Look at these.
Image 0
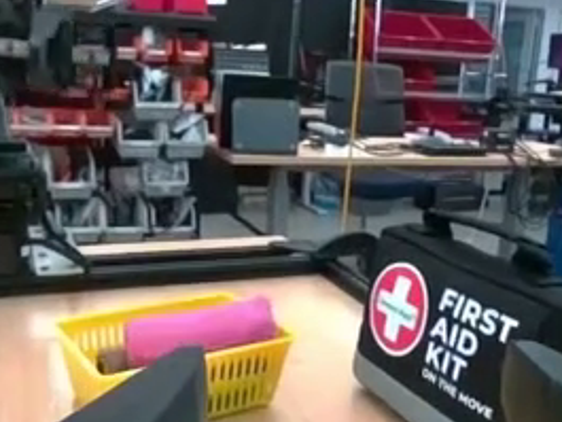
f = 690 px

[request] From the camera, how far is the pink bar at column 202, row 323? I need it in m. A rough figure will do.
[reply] 0.5 metres
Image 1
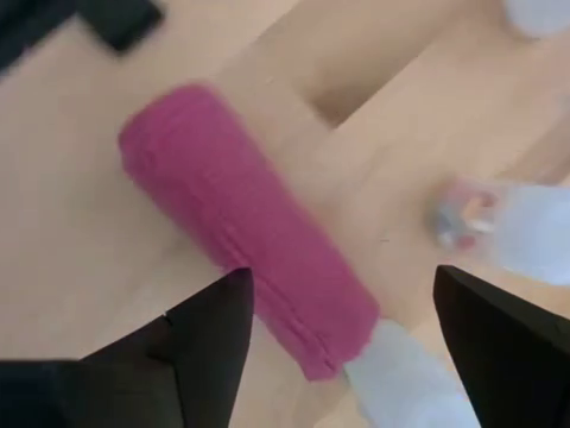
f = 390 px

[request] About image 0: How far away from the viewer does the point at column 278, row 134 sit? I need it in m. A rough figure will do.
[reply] 2.7 metres
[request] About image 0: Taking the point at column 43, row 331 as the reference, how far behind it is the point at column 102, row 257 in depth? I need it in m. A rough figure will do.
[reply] 0.2 metres
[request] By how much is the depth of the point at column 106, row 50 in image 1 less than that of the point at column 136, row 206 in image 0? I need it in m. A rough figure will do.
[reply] 2.6 metres
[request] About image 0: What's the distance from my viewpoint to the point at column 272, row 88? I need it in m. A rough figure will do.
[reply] 2.8 metres
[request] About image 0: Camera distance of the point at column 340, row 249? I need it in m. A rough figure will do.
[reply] 0.9 metres
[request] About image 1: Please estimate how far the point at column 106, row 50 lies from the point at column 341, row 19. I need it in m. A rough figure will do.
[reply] 0.1 metres
